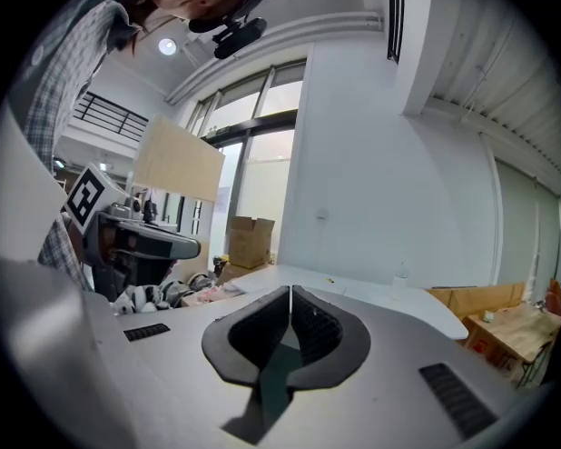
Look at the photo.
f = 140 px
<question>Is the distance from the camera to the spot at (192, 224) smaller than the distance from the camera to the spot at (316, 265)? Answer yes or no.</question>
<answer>No</answer>
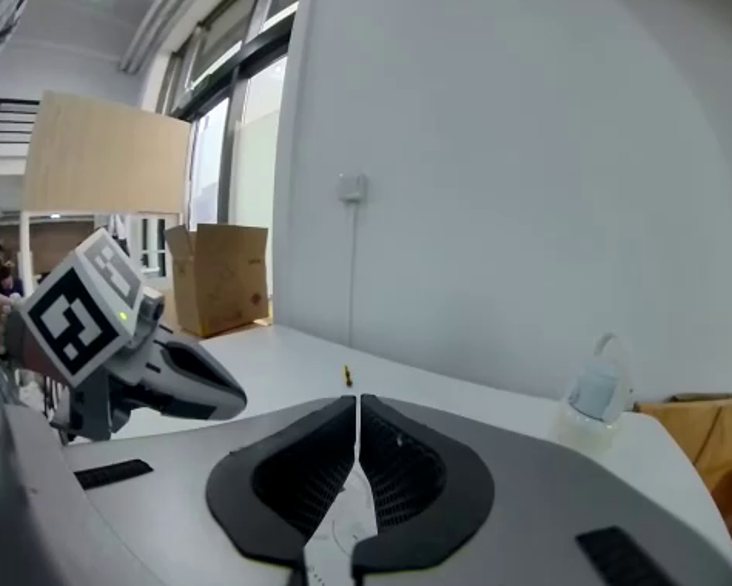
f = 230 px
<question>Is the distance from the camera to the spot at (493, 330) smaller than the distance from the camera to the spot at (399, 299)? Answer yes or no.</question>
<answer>Yes</answer>
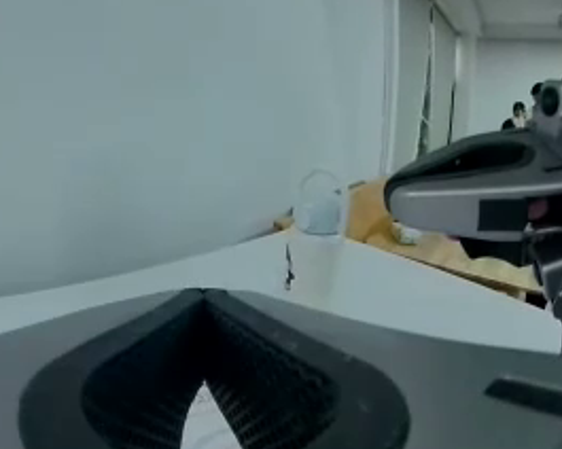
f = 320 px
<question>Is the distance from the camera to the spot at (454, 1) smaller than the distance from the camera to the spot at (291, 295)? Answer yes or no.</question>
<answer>No</answer>
